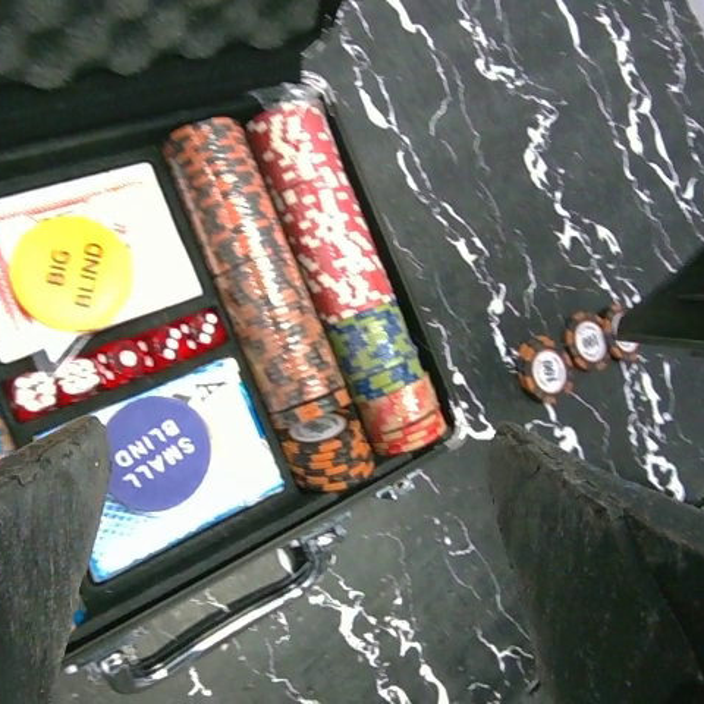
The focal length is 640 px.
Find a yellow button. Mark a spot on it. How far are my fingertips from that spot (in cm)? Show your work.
Where the fingertips would meet: pixel (296, 433), depth ≈ 14.9 cm
Yellow button: pixel (69, 257), depth ≈ 26.0 cm
Forward = object depth - fingertip depth = 26.0 - 14.9 = 11.1 cm
Right of the fingertips ≈ -9.5 cm
Down from the fingertips ≈ -5.9 cm
Straight-line distance = √(forward² + right² + down²) = √(11.1² + (-9.5)² + (-5.9)²) = 15.8 cm
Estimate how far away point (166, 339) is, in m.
0.281
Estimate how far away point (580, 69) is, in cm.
45.6
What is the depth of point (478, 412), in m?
0.379
